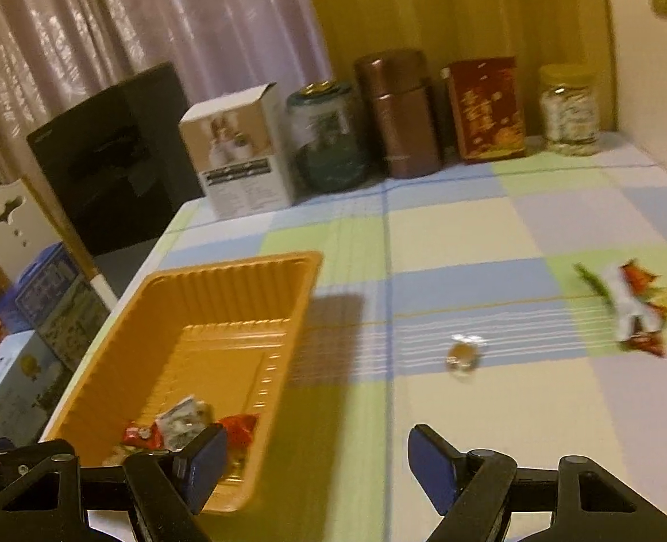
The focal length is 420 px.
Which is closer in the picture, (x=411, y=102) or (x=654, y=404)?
(x=654, y=404)

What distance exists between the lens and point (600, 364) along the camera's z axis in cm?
30.2

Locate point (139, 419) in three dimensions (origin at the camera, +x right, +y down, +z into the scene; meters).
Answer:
(-0.193, 0.143, 0.377)

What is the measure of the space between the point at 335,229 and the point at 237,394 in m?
0.288

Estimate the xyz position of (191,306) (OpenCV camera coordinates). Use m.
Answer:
(-0.161, 0.038, 0.470)

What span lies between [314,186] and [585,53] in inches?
21.50

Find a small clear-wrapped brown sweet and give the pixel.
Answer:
(463, 354)

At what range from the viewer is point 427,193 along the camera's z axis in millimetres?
611

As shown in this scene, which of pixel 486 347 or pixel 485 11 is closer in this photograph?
pixel 486 347

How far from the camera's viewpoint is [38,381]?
0.727 meters

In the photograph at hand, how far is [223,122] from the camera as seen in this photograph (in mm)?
597

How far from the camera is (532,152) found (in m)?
0.642

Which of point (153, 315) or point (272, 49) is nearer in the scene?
point (153, 315)

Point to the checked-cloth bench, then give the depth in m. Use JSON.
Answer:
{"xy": [520, 231], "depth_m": 0.479}

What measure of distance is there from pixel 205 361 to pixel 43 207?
1367 millimetres

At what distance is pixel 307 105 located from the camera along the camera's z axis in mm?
616

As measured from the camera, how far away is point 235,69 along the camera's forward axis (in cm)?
147.0

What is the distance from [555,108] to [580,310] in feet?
1.289

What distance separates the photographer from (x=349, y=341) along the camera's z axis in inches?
16.07
